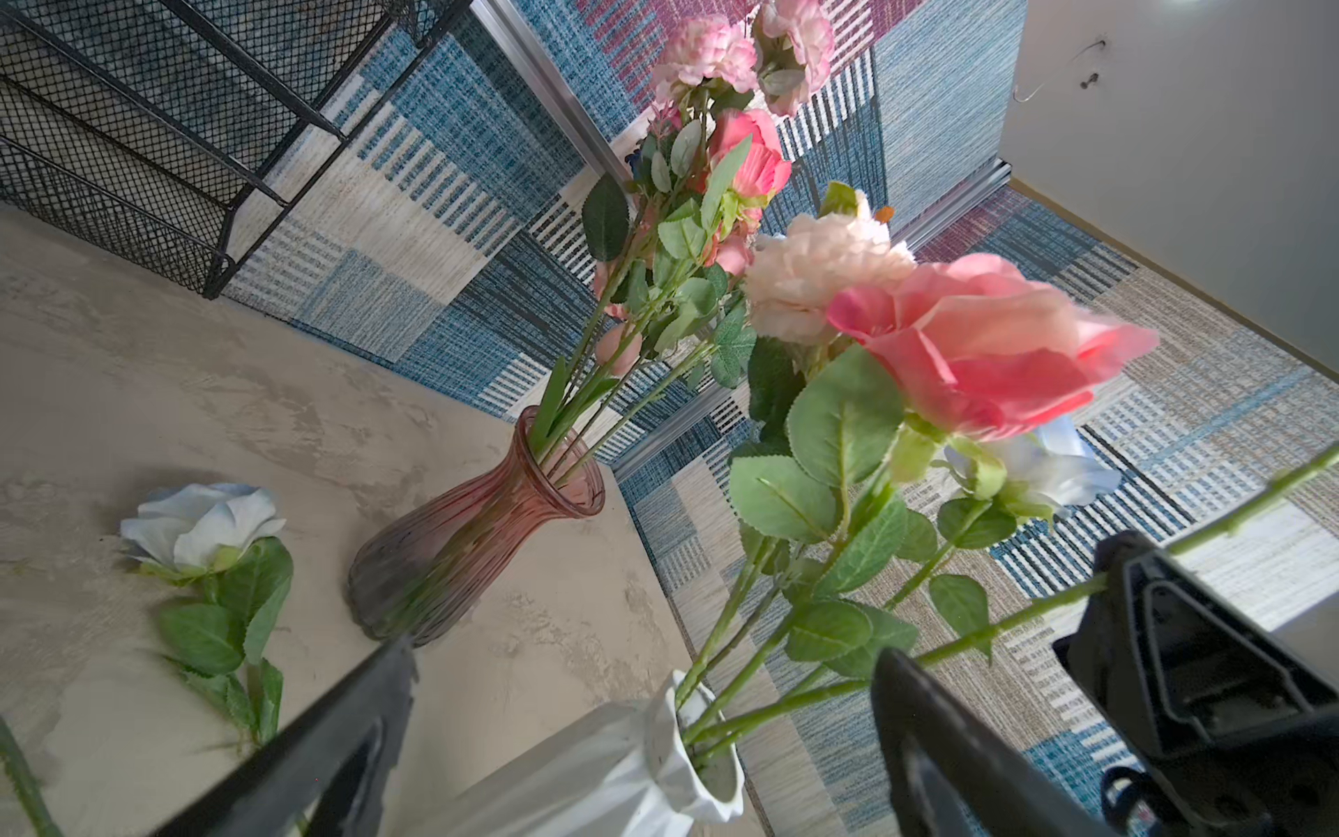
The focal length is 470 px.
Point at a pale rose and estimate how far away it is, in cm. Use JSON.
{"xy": [708, 50], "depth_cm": 32.0}
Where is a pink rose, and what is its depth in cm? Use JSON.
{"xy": [997, 356], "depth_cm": 13.4}
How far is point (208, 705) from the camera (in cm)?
28.9
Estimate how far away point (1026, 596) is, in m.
0.673
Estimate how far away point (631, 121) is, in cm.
54.8
